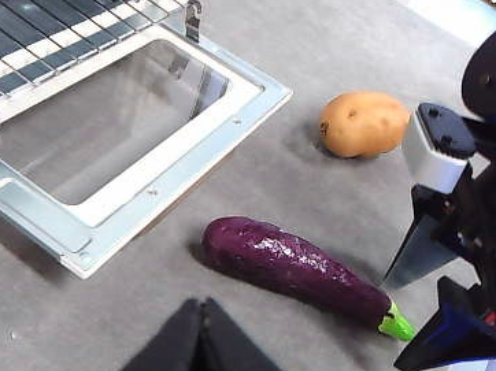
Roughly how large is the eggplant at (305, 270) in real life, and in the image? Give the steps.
Real size ≈ 14.9 cm
Endpoints: (204, 232), (395, 304)
Size in pixels = sqrt((395 - 204)^2 + (304 - 232)^2) = 204 px
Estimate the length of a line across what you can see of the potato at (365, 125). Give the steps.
Real size ≈ 6.0 cm
Endpoints: (365, 92), (365, 156)
Size in pixels = 156 - 92 = 64 px
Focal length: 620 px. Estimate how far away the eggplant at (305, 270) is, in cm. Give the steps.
Depth = focal length * real size / size in pixels = 620 * 14.9 / 204 = 45.3 cm
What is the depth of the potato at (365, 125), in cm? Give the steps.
Depth = focal length * real size / size in pixels = 620 * 6.0 / 64 = 58.1 cm
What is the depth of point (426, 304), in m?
0.50
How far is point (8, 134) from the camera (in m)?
0.48
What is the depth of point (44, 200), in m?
0.40
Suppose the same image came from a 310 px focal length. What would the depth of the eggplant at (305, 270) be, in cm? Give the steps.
Depth = focal length * real size / size in pixels = 310 * 14.9 / 204 = 22.6 cm
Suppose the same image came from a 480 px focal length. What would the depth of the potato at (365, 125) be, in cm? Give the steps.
Depth = focal length * real size / size in pixels = 480 * 6.0 / 64 = 45.0 cm
